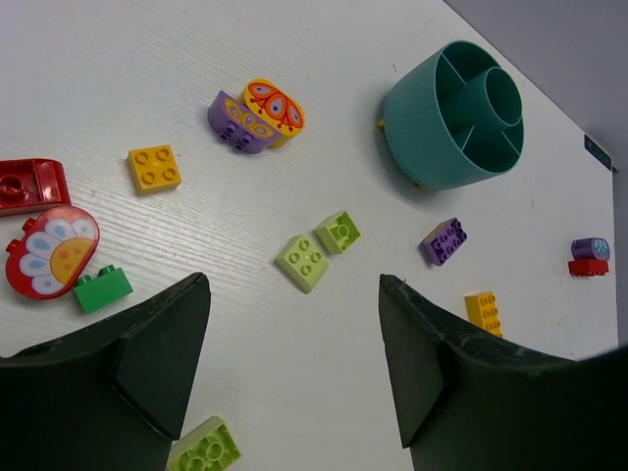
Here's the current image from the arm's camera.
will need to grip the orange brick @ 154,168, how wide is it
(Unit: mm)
34 millimeters.
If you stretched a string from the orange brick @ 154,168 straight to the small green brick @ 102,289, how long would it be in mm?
100 millimeters.
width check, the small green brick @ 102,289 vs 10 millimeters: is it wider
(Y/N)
Y.
